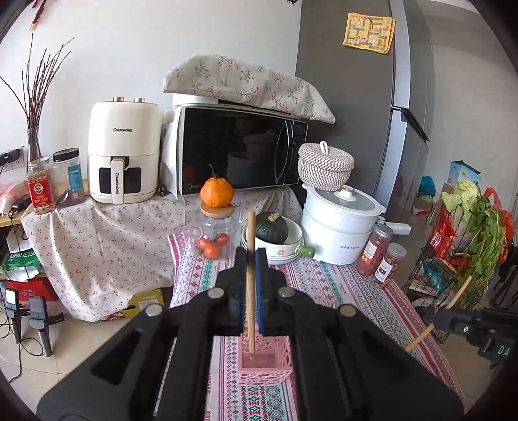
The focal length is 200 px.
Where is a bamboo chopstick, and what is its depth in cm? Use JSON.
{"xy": [252, 220], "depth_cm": 14.8}
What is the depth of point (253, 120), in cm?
54.7
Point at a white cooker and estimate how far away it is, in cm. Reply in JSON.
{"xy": [339, 221], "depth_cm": 44.6}
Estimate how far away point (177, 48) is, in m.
0.577
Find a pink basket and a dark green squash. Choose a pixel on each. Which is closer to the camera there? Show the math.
Pink basket: pixel (252, 370), depth ~ 16.6 cm
Dark green squash: pixel (272, 228), depth ~ 47.5 cm
Comparison: 16.6 < 47.5
Closer: pink basket
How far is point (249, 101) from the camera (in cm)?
49.2
